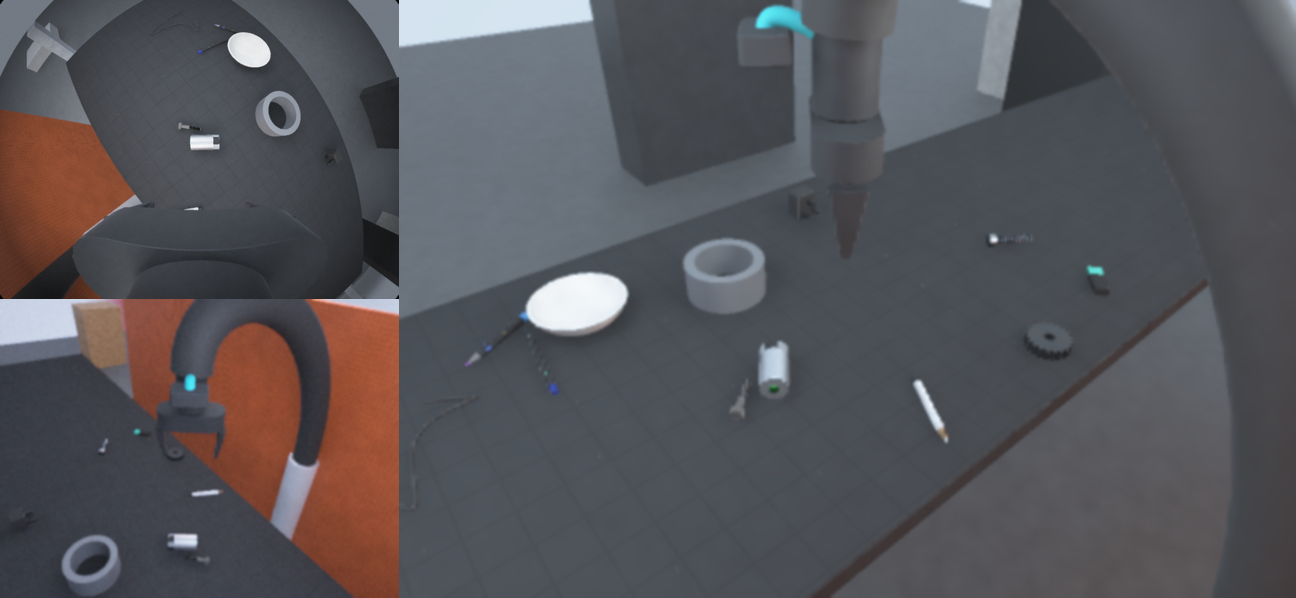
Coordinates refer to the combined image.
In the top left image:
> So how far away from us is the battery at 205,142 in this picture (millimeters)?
Close to 318mm.
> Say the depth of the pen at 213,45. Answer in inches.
It's 13.3in away.
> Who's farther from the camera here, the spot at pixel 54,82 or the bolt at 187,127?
the spot at pixel 54,82
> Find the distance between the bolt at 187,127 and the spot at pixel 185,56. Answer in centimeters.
I get 19.2cm.
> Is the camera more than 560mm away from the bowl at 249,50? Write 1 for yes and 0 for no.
0
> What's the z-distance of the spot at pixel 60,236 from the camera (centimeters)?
It's about 27.1cm away.
